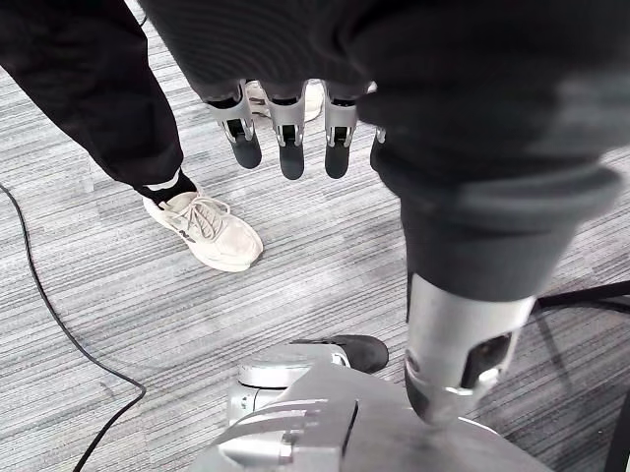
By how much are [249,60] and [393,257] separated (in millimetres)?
592

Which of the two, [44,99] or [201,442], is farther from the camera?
[201,442]

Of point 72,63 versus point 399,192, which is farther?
point 72,63

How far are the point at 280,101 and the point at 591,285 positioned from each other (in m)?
0.82

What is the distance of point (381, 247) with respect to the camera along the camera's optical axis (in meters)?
0.64

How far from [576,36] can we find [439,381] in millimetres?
80

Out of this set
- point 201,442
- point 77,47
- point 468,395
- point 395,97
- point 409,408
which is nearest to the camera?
point 395,97

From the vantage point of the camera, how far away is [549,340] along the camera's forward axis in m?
0.61

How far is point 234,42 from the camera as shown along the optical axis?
7.1 cm

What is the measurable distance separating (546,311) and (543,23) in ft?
2.48

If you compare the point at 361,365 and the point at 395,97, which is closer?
the point at 395,97

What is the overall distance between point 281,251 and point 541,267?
579 millimetres

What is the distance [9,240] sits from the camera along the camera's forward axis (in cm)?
59.6

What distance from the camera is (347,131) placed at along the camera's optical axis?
15.7 centimetres

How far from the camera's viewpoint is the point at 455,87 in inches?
1.86

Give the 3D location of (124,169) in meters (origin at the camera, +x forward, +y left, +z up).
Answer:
(0.395, 0.264, 0.101)

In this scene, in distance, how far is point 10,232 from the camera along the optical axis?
60.1 cm

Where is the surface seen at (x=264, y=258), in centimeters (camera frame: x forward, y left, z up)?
(61.9, 12.3, -2.7)

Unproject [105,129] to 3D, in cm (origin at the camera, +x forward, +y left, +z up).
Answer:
(34.3, 25.1, 13.4)

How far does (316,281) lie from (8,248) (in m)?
0.63

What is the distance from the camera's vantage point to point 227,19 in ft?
0.21

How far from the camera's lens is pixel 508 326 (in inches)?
2.78

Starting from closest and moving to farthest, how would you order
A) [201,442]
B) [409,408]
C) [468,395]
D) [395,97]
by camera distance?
[395,97] → [468,395] → [409,408] → [201,442]
